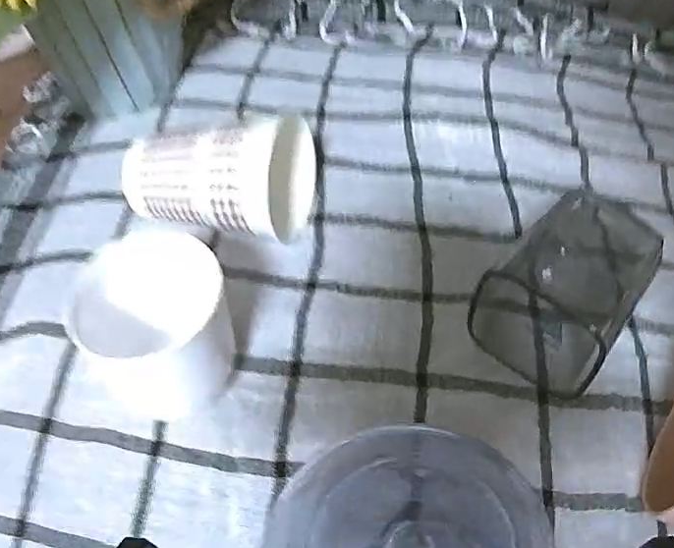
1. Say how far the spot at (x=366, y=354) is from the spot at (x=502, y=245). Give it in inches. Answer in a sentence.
distance from the spot at (x=366, y=354) to the spot at (x=502, y=245) is roughly 4.3 inches
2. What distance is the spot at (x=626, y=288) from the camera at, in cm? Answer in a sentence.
The spot at (x=626, y=288) is at a depth of 25.7 centimetres.
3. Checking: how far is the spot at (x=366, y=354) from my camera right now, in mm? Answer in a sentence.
Relative to the camera, the spot at (x=366, y=354) sits at a depth of 293 millimetres.
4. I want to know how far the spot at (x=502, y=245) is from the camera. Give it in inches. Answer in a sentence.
The camera sees the spot at (x=502, y=245) at a depth of 13.4 inches.
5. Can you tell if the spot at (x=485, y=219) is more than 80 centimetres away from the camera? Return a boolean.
False
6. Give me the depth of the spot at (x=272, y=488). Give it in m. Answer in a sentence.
Along the camera's viewing axis, the spot at (x=272, y=488) is 0.249 metres out.
